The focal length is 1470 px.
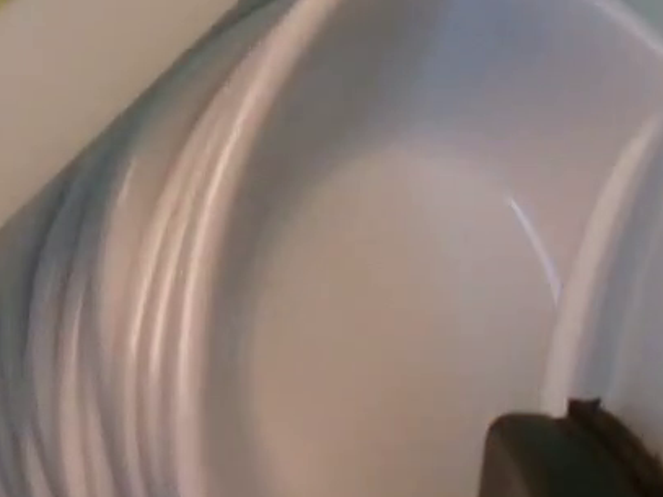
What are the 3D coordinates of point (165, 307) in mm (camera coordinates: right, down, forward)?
(-20, 7, 180)

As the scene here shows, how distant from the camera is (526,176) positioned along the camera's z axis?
256mm

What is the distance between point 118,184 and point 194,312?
0.019 metres

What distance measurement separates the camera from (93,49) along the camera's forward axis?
0.164 metres

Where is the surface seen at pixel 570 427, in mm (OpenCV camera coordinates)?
(18, 14, 118)

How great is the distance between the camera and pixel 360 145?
0.766 ft

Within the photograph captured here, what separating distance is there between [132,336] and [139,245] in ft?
0.038

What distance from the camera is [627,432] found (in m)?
0.118

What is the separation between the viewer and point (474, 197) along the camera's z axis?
0.824 feet

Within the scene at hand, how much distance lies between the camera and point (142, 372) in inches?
7.21

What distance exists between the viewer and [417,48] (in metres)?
0.229

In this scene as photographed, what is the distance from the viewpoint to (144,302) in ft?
0.599

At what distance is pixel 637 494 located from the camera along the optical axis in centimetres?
10.8

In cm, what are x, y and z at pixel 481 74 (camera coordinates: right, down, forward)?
(2.4, -2.8, 24.3)
